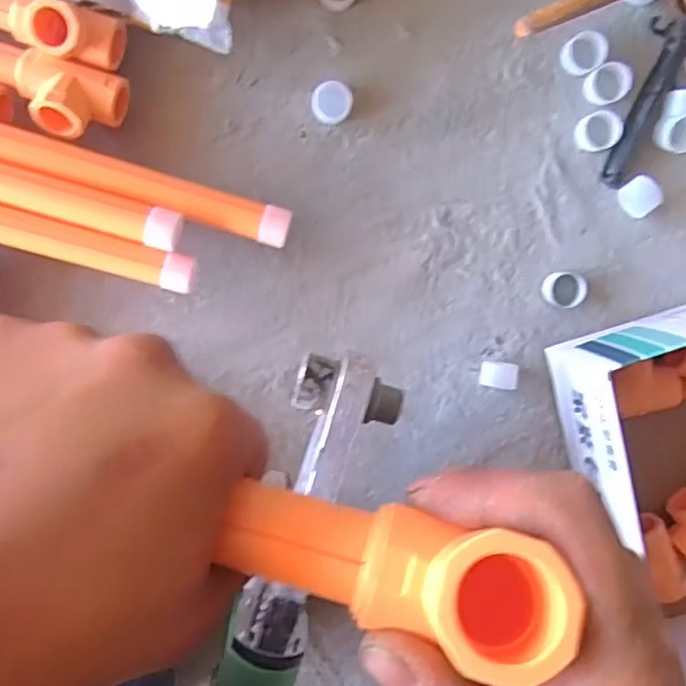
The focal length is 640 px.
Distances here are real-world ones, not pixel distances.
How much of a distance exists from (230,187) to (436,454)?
0.882 feet

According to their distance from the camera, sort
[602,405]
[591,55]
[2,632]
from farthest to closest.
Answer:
[591,55], [602,405], [2,632]

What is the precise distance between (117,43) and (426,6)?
22.2 centimetres

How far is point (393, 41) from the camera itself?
0.470 meters

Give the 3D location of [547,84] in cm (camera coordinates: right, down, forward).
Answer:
(15.4, -19.4, 48.0)

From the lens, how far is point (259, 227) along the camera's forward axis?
44.3 cm

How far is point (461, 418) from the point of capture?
52.4 centimetres

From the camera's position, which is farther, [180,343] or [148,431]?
[180,343]

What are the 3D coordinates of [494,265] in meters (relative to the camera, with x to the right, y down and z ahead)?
(0.119, -0.061, 0.504)

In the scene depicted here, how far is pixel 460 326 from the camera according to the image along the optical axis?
1.672 ft

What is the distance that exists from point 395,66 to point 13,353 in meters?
0.392

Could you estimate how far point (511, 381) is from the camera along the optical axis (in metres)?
0.499

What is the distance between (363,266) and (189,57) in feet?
0.658

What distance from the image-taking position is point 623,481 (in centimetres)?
42.8

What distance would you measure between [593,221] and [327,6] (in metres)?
0.257

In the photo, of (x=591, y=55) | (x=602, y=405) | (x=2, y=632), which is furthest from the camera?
(x=591, y=55)

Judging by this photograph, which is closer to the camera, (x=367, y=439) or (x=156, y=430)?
(x=156, y=430)

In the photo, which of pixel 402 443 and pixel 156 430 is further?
pixel 402 443

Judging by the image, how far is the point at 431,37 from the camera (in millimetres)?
473

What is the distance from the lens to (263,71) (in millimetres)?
470

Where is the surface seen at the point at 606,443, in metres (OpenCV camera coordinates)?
(0.179, 0.068, 0.434)

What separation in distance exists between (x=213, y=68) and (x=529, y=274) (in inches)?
11.32

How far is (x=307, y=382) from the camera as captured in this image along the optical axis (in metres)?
0.391
